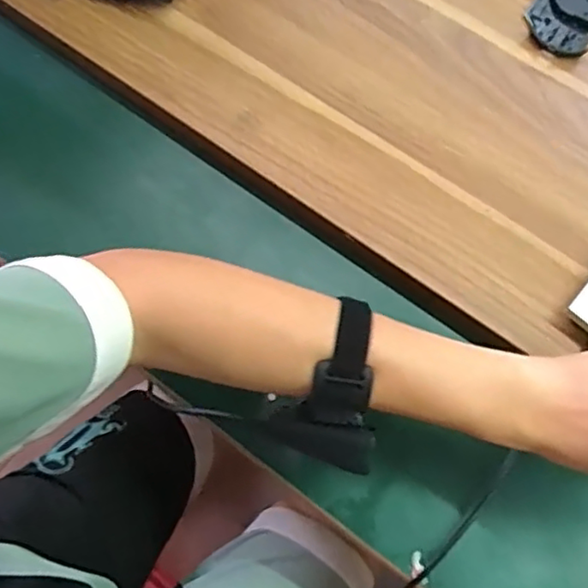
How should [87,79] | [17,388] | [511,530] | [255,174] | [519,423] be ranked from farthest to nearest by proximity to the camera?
[87,79], [255,174], [511,530], [519,423], [17,388]

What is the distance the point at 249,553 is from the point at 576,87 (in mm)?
526

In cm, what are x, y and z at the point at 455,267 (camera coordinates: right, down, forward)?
(13.1, -2.2, 51.2)

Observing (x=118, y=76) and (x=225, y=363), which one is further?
(x=118, y=76)

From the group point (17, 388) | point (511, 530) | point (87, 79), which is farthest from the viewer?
point (87, 79)

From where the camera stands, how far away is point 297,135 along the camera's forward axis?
0.557 metres

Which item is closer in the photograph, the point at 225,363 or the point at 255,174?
the point at 225,363

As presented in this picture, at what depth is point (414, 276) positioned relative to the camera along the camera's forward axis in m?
0.512

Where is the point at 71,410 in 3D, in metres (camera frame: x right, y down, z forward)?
(-0.130, 0.068, 0.378)

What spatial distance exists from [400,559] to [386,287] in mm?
206

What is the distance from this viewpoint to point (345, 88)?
0.580m

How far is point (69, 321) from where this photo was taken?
33.2 cm

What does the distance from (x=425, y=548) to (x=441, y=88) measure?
1.293ft

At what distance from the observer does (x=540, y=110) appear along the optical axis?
1.881 feet

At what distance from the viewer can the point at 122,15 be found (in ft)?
1.908

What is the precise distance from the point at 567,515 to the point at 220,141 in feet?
1.318

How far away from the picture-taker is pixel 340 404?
391 millimetres

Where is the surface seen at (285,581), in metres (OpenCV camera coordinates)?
(-0.008, 0.250, 0.565)

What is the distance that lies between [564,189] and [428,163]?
0.118m

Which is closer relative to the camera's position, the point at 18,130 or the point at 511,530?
the point at 511,530

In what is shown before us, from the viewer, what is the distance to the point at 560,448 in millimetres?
370

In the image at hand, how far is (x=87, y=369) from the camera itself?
0.344 meters

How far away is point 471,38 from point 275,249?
0.917 ft
